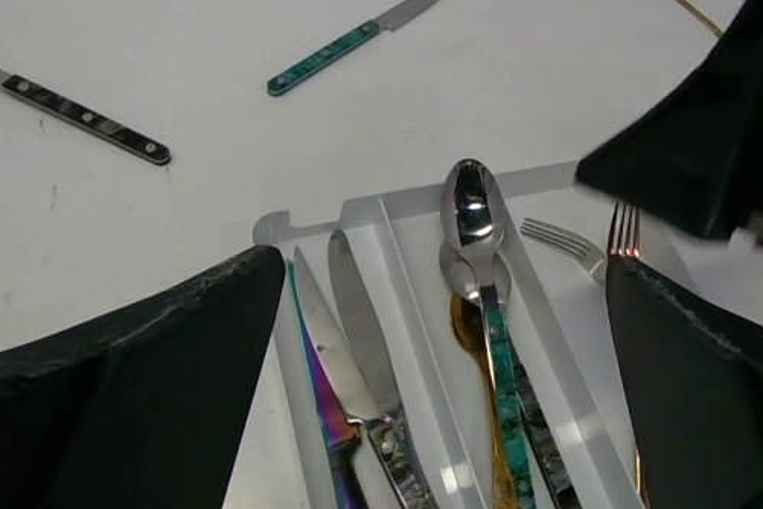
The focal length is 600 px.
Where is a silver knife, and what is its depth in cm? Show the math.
Location: (366, 354)
Edges: (330, 238), (391, 410)
Span in pixels = √((391 - 330)² + (410 - 238)²) = 182 px
Real span ≈ 11.3 cm
Distance = focal length · real span / span in pixels = 600 · 11.3 / 182 = 37.3 cm
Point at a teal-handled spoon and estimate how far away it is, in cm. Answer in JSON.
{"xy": [497, 331], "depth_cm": 35.1}
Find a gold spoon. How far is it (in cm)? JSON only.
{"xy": [501, 470], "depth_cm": 31.9}
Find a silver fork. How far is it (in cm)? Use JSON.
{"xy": [565, 243], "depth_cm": 42.1}
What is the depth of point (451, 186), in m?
0.382
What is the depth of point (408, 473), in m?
0.304
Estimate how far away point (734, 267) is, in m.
0.450
